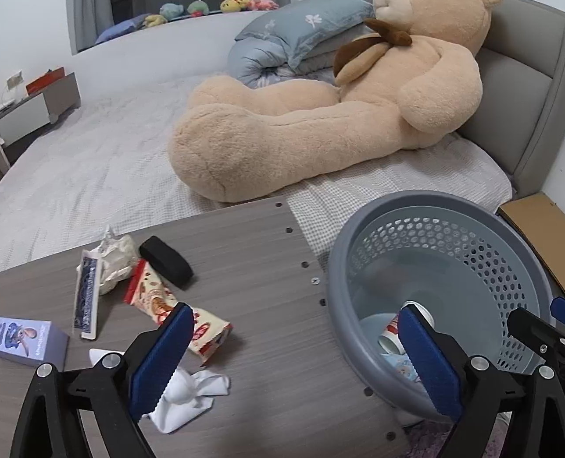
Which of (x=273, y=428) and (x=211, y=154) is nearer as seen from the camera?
(x=273, y=428)

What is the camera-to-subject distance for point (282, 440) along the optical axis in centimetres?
15.1

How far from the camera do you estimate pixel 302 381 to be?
18.5 cm

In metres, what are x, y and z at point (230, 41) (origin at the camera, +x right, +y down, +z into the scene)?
(-0.338, -1.165, 1.354)

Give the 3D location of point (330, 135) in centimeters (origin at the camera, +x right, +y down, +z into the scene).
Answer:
(9.2, -18.3, 49.8)

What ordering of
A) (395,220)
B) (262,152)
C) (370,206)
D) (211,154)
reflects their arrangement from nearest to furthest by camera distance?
(370,206), (395,220), (211,154), (262,152)

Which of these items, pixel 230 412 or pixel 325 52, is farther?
pixel 325 52

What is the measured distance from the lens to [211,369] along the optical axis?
19.3 cm

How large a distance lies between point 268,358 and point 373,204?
194 millimetres

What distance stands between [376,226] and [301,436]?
0.771ft

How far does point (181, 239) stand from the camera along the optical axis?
298 mm

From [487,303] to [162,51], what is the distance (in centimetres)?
186.4

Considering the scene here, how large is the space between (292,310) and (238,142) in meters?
0.27

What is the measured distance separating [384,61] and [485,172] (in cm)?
42.6

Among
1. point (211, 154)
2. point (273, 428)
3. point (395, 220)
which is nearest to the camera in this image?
point (273, 428)

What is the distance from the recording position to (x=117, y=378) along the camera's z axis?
0.06m

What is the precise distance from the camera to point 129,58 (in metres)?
1.22

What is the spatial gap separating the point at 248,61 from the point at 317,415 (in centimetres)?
111.6

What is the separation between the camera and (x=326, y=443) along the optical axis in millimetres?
147

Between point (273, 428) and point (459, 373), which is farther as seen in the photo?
point (273, 428)

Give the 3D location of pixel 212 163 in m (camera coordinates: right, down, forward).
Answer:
(-0.104, -0.098, 0.384)

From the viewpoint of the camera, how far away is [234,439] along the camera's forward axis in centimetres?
15.1

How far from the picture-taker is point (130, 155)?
2.236 feet
